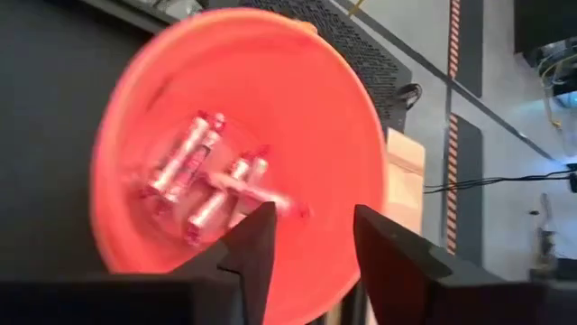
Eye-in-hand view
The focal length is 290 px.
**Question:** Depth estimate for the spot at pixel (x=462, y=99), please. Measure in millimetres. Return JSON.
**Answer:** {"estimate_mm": 2182}

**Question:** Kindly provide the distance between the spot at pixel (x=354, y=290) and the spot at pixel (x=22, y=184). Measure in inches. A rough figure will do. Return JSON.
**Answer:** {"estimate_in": 11}

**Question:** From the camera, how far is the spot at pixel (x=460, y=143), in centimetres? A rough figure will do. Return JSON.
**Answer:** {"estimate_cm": 209}

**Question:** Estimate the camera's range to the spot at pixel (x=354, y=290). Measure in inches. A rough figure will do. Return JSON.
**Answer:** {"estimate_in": 11}

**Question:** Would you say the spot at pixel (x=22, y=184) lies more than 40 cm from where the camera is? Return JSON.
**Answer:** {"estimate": false}

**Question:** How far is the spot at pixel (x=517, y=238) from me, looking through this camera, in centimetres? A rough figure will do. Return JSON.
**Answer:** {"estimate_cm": 241}

